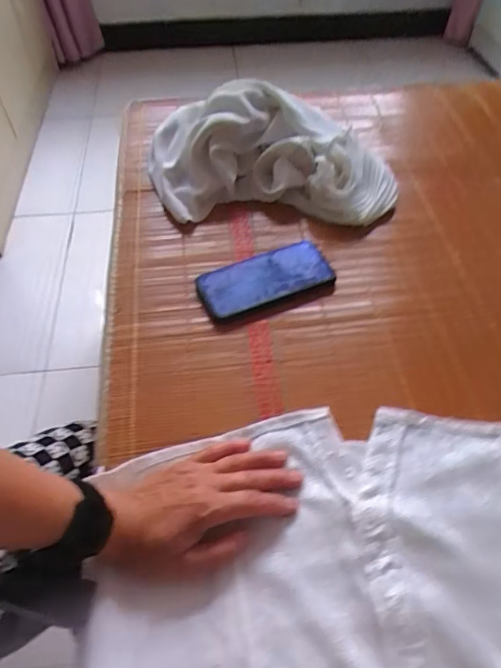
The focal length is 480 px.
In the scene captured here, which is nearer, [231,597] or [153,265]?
[231,597]

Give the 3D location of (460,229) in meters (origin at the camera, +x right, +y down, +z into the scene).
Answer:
(0.294, -0.145, 0.671)

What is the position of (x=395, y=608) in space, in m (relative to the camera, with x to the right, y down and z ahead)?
(0.110, 0.209, 0.367)

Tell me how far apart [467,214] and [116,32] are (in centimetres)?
183.9

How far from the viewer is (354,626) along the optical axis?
0.366 meters

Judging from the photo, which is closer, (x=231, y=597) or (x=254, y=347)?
(x=231, y=597)

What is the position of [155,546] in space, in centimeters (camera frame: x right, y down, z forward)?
(-7.4, 16.6, 37.6)

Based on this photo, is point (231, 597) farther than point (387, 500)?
No

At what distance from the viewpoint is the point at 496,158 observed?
77.1 cm

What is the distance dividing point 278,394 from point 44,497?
243 mm

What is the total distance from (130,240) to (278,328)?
240mm

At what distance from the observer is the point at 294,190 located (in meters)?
0.673

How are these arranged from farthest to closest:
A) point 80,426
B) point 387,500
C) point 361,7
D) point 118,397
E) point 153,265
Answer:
point 361,7 > point 153,265 > point 80,426 > point 118,397 > point 387,500

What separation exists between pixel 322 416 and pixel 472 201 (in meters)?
0.447

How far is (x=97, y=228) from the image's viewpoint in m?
1.564

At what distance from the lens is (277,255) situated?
605 mm

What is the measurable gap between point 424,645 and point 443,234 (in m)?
0.499

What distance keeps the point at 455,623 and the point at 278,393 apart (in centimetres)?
24.4

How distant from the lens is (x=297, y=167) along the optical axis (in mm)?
676

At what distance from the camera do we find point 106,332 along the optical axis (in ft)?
1.771

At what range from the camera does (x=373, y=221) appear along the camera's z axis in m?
0.669

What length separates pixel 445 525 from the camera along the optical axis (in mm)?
410

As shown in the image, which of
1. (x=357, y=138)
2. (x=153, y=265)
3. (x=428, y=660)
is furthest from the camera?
(x=357, y=138)
